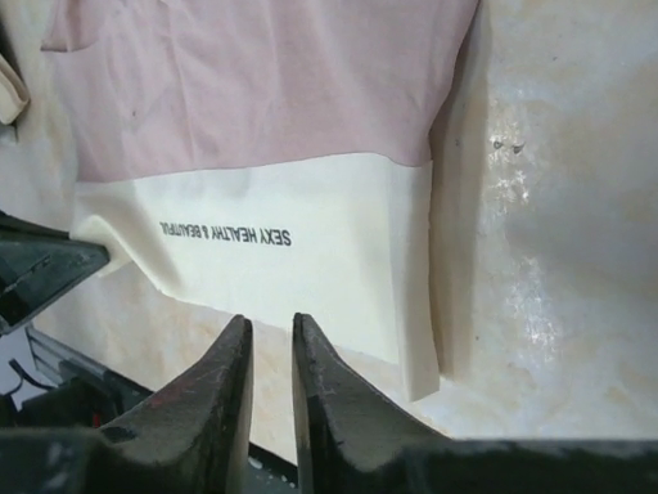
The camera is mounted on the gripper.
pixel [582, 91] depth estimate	0.130 meters.
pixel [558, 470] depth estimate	0.033 meters.
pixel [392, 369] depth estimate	0.206 meters.
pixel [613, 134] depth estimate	0.128 meters.
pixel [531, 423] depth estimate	0.166 meters.
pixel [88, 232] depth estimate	0.369 meters.
